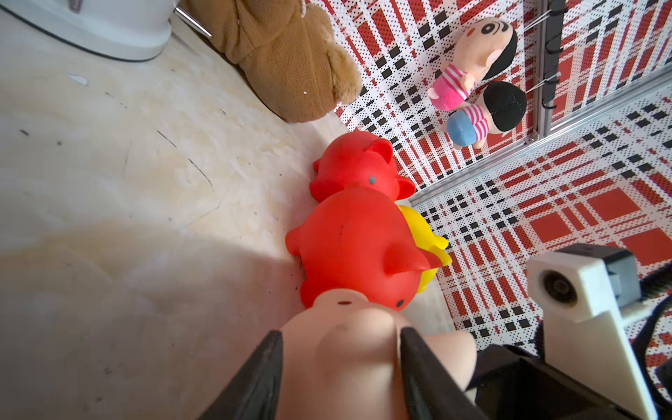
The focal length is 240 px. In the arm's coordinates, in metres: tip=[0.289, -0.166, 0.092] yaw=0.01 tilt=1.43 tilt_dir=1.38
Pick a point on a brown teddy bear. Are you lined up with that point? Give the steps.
Brown teddy bear: at (274, 37)
Going straight down, the gripper lands at: (214, 382)
Offset right in the picture ≈ -0.092 m, ignoring height (the point only appears right of the landing spot because of the viewpoint)
Offset up in the picture ≈ 0.235 m
Picture right, in the arm's axes = (cos(yaw), sin(yaw)) = (cos(0.01), sin(0.01)) = (1.000, 0.010)
Picture up, in the arm's axes = (-sin(yaw), cos(yaw)) = (-0.010, 1.000)
Move = offset right · picture right + offset up · picture up = -0.092 · (1.000, 0.010) + 0.235 · (-0.010, 1.000) = (-0.094, 0.234) m
Target = tip + move = (0.289, -0.166) + (-0.094, 0.234) = (0.195, 0.068) m
Distance to move = √((-0.094)² + 0.234²) = 0.252 m
Lined up (within 0.02 m)? 0.252 ≥ 0.02, so no
